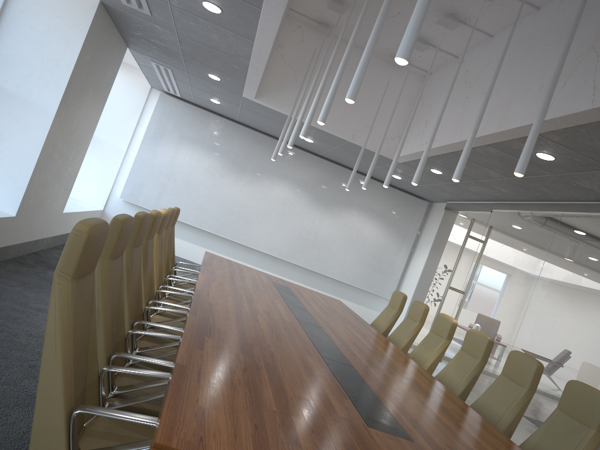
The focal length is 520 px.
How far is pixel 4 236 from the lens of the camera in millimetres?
6365

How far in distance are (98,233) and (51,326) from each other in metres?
0.44

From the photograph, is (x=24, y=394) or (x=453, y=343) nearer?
(x=24, y=394)

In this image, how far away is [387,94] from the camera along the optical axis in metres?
8.98

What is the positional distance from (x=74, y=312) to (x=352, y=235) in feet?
33.1

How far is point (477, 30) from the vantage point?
676 cm

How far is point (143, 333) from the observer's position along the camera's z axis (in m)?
3.48

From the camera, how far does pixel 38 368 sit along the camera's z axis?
3.97 metres

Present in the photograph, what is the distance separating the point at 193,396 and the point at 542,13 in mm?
5619

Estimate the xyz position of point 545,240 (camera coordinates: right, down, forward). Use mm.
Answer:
(3670, 232, 7776)

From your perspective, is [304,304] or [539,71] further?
[304,304]

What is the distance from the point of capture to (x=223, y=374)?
2.58 meters

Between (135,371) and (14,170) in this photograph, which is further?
(14,170)

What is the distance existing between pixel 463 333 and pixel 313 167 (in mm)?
4978

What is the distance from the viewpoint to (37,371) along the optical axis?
12.8 feet

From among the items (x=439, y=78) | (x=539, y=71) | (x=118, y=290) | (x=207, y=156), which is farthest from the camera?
(x=207, y=156)

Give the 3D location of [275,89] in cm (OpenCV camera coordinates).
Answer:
(-42, -227, 868)

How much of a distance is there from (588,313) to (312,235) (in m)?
6.47

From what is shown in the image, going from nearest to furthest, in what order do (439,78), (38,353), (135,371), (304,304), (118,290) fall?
1. (135,371)
2. (118,290)
3. (38,353)
4. (304,304)
5. (439,78)

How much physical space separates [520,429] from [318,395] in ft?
16.9

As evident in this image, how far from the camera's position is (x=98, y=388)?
106 inches

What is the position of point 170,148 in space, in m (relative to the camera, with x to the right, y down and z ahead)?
(-2.83, -1.67, 11.36)

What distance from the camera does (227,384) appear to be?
2464mm
